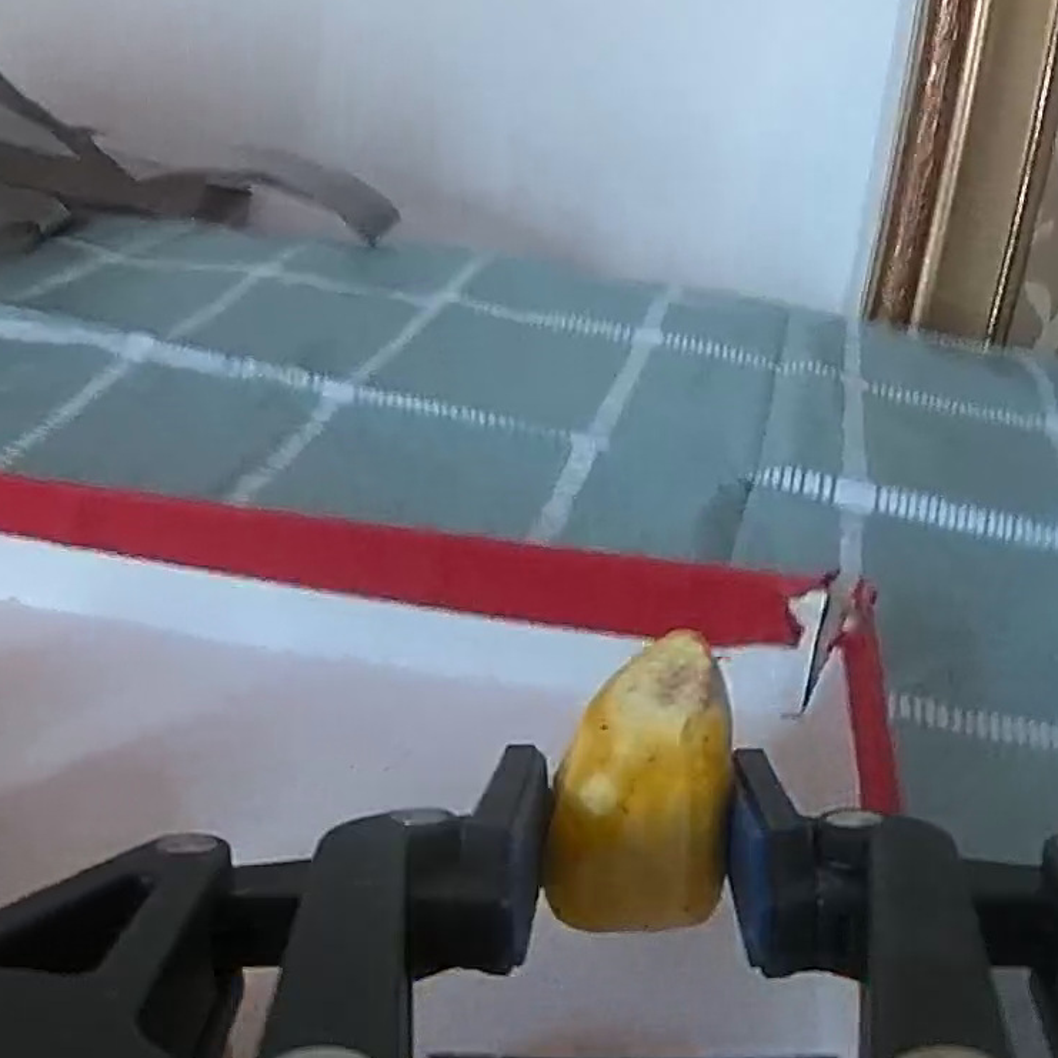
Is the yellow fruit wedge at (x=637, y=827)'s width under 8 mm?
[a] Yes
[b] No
b
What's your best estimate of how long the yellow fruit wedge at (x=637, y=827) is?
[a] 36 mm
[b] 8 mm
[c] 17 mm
a
